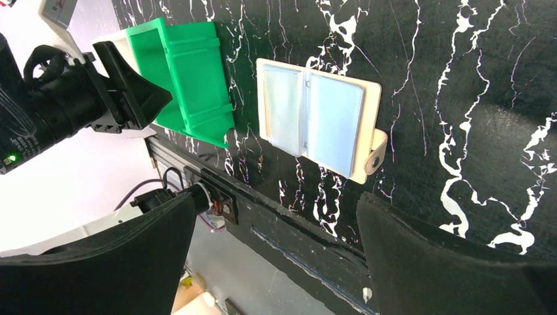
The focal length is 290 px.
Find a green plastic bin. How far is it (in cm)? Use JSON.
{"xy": [177, 54], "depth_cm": 34.1}
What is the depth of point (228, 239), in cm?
64.1
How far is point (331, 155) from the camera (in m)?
0.30
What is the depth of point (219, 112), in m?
0.40
